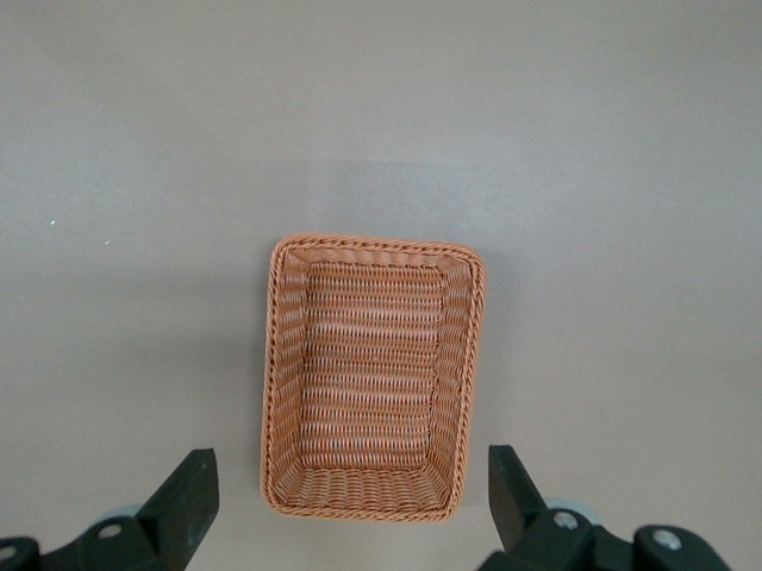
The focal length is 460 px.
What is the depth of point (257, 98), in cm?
55.2
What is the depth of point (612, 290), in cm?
58.8
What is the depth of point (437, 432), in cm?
59.4
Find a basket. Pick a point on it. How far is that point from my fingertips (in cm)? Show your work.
Where the fingertips would meet: pixel (353, 455), depth ≈ 16.4 cm
Basket: pixel (374, 320), depth ≈ 58.6 cm
Forward = object depth − fingertip depth = 58.6 − 16.4 = 42.2 cm
Right of the fingertips ≈ -0.1 cm
Down from the fingertips ≈ -1.8 cm
Straight-line distance = √(forward² + right² + down²) = √(42.2² + (-0.1)² + (-1.8)²) = 42.2 cm
